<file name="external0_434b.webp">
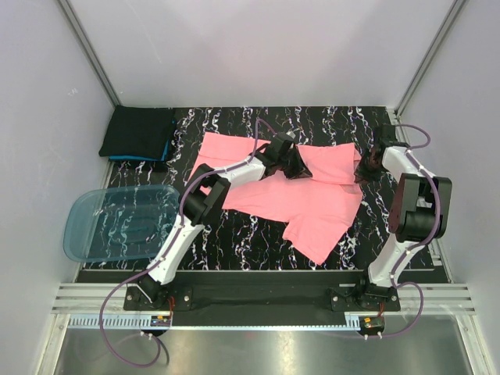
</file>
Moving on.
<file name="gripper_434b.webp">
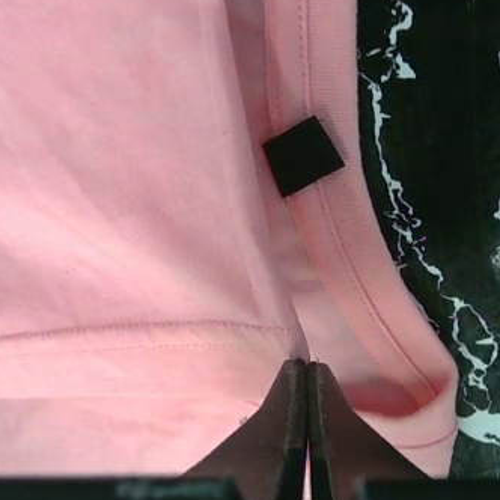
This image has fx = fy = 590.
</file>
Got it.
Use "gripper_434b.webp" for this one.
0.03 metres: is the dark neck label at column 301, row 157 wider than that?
no
